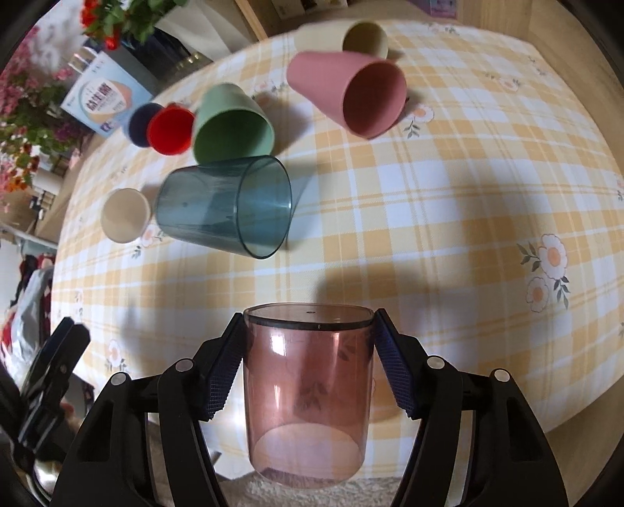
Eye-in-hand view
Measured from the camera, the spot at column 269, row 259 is 7.3 in away.
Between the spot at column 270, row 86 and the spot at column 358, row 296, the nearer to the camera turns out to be the spot at column 358, row 296.
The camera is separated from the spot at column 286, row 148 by 8.2 in.
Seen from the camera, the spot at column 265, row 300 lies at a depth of 7.0 in.
